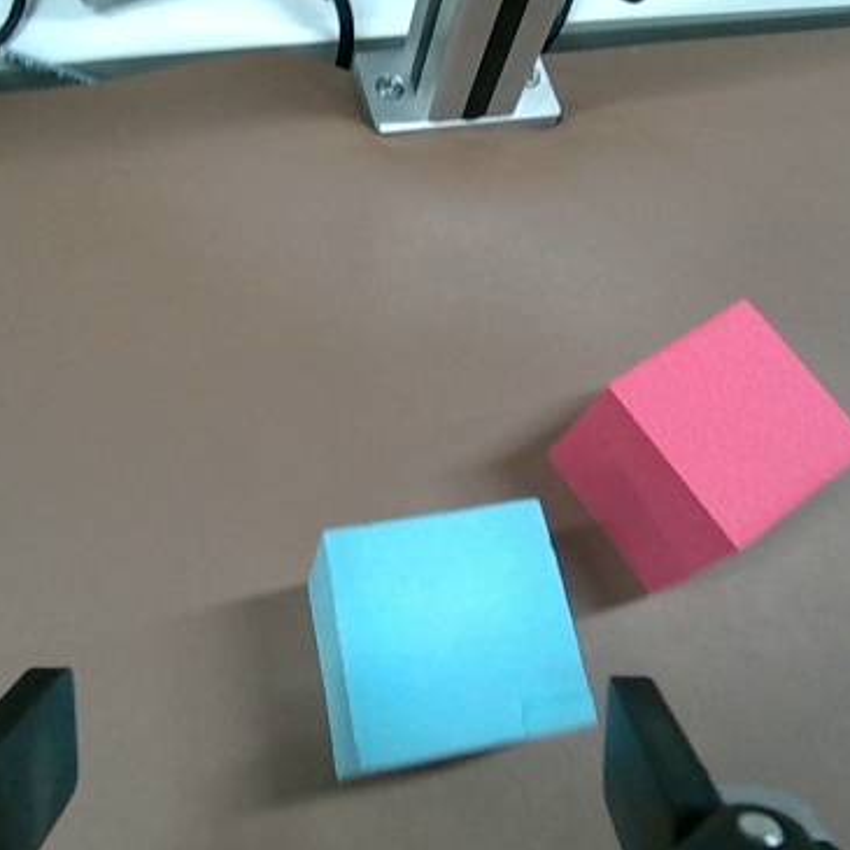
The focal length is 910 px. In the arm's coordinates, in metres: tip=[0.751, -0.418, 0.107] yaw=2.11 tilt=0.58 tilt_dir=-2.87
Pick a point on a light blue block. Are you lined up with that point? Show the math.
Light blue block: at (450, 655)
Spot straight below the gripper: (301, 763)
Error right in the picture ~ 0.033 m
Error up in the picture ~ 0.021 m
Picture right, in the arm's axes = (cos(yaw), sin(yaw)) = (cos(2.11), sin(2.11)) = (-0.513, 0.858)
Picture up, in the arm's axes = (-sin(yaw), cos(yaw)) = (-0.858, -0.513)
Move = error right * picture right + error up * picture up = 0.033 * (-0.513, 0.858) + 0.021 * (-0.858, -0.513) = (-0.035, 0.018) m
Goal = tip + move = (0.751, -0.418) + (-0.035, 0.018) = (0.716, -0.400) m
Distance to move = sqrt((-0.035)**2 + 0.018**2) = 0.039 m
Lined up (within 0.02 m)? 0.039 >= 0.02, so no
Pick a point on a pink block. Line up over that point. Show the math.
Pink block: at (720, 434)
Spot straight below the gripper: (301, 763)
Error right in the picture ~ 0.115 m
Error up in the picture ~ 0.086 m
Picture right, in the arm's axes = (cos(yaw), sin(yaw)) = (cos(2.11), sin(2.11)) = (-0.513, 0.858)
Picture up, in the arm's axes = (-sin(yaw), cos(yaw)) = (-0.858, -0.513)
Move = error right * picture right + error up * picture up = 0.115 * (-0.513, 0.858) + 0.086 * (-0.858, -0.513) = (-0.133, 0.055) m
Goal = tip + move = (0.751, -0.418) + (-0.133, 0.055) = (0.618, -0.363) m
Distance to move = sqrt((-0.133)**2 + 0.055**2) = 0.144 m
Lined up to begin with (within 0.02 m)? 0.144 >= 0.02, so no
